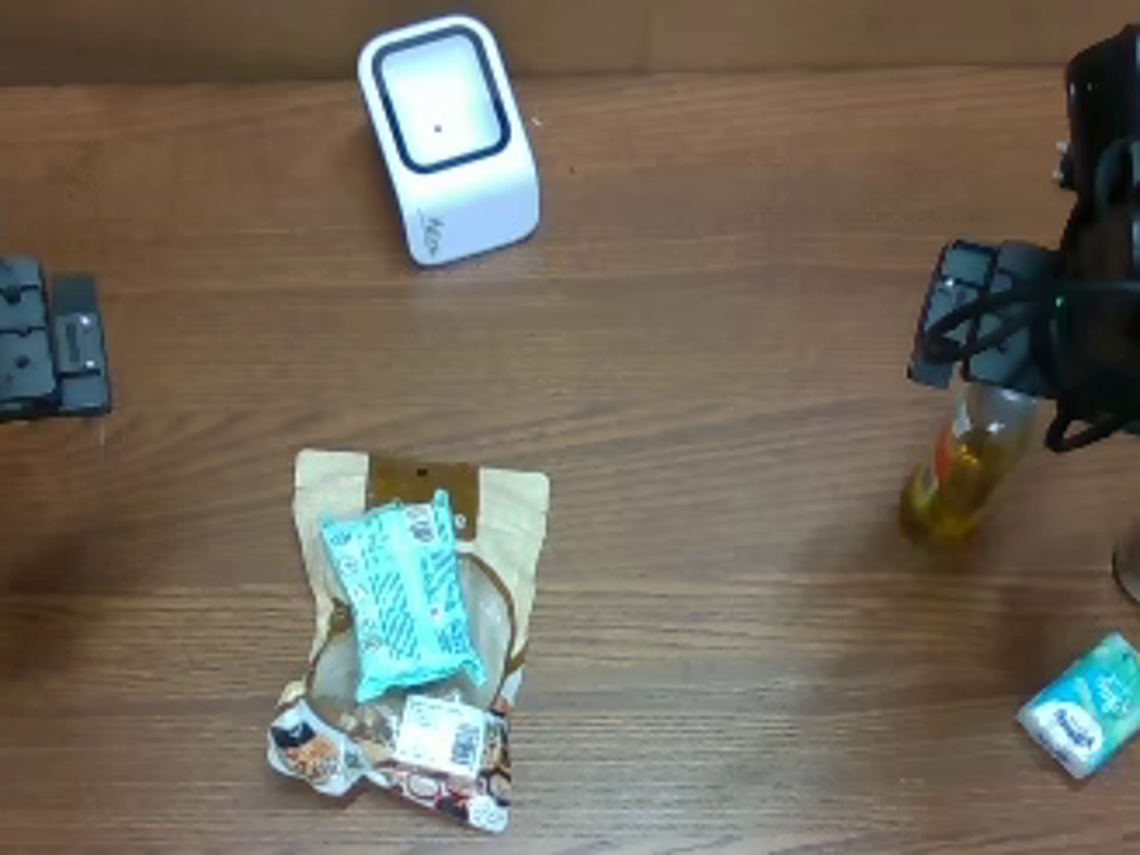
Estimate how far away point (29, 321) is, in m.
0.702
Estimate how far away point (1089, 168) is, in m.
0.633
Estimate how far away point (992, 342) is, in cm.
72.3
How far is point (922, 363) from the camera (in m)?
0.750
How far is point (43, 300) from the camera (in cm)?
70.4
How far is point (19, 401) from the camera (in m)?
0.698
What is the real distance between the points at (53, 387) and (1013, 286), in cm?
43.4
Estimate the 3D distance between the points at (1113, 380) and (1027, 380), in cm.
5.0
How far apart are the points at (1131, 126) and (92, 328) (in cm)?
44.9
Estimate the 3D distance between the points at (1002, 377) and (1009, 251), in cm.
5.7
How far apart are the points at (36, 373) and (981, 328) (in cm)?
42.5
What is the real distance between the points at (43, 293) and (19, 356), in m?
0.031
